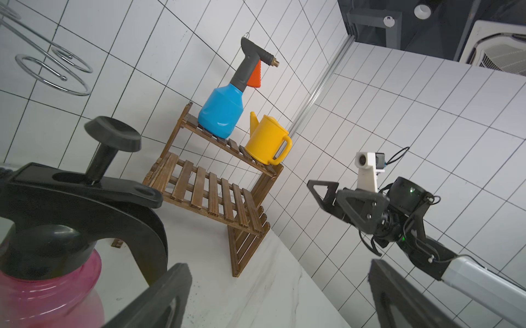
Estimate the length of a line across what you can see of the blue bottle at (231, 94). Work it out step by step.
True size ≈ 23.7 cm
Opposite edges: (208, 131), (261, 48)
Apparent size = √((261 - 208)² + (131 - 48)²) = 98 px
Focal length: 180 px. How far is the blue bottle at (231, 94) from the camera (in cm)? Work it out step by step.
Distance from the camera = focal length × true size / apparent size = 180 × 23.7 / 98 = 43.5 cm
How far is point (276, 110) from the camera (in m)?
0.833
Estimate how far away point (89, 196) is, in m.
0.143
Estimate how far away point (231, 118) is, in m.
0.478
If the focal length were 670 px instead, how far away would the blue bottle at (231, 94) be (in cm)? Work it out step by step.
Distance from the camera = focal length × true size / apparent size = 670 × 23.7 / 98 = 162.0 cm
